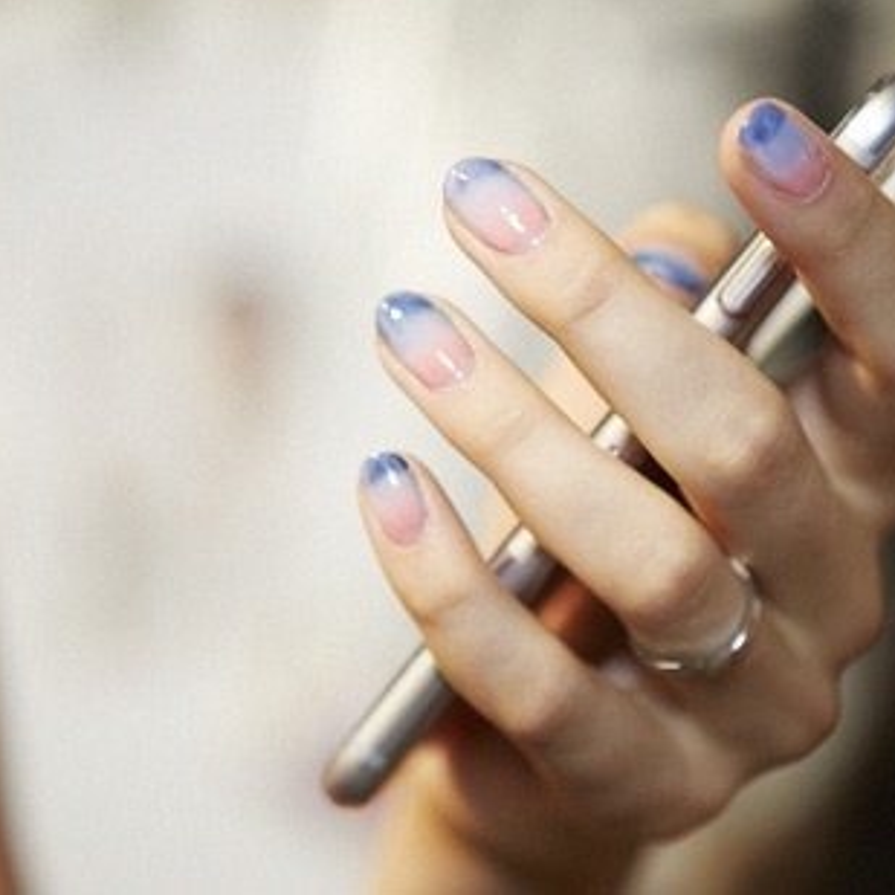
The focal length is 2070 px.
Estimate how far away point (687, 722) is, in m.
0.319
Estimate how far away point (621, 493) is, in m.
0.290
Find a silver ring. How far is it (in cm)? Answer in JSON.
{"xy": [716, 653], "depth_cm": 30.2}
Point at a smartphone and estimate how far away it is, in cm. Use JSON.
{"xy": [725, 311], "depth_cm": 29.6}
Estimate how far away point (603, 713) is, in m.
0.308
